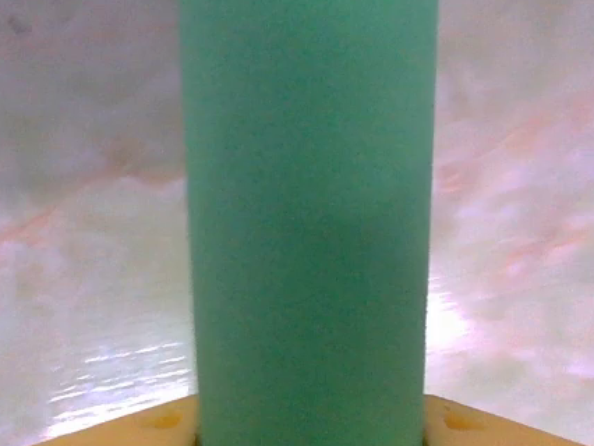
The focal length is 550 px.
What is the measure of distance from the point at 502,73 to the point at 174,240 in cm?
11.1

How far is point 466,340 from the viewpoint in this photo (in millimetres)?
185

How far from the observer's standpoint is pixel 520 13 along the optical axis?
16.3 cm

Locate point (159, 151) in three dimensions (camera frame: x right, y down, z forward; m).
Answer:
(-0.037, -0.019, 0.148)

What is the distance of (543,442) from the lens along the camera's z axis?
71 mm

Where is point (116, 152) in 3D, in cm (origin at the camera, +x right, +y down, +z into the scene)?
(-4.8, -1.9, 14.5)

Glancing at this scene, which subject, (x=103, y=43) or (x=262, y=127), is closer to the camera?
(x=262, y=127)

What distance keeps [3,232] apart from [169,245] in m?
0.042

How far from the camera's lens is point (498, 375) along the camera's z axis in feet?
0.627

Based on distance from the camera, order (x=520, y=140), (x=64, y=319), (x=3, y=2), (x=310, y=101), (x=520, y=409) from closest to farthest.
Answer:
(x=310, y=101) < (x=3, y=2) < (x=64, y=319) < (x=520, y=140) < (x=520, y=409)

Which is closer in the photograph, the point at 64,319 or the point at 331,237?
the point at 331,237

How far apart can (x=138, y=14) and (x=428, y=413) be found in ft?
0.383

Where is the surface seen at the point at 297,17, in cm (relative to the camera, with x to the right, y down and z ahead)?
(0.0, -1.9, 4.9)

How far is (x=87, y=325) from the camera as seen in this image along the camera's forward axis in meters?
0.154

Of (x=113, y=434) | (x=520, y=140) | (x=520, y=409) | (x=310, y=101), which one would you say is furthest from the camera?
(x=520, y=409)

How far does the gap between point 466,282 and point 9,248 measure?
13.7 centimetres

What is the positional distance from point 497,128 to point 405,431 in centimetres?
12.9

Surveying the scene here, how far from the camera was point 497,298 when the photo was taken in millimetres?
184

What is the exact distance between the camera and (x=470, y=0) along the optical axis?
6.25 inches

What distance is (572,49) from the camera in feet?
0.558

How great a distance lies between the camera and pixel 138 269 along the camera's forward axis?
0.154 m

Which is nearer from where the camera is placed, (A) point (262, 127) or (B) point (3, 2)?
(A) point (262, 127)

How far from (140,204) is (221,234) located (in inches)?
3.96
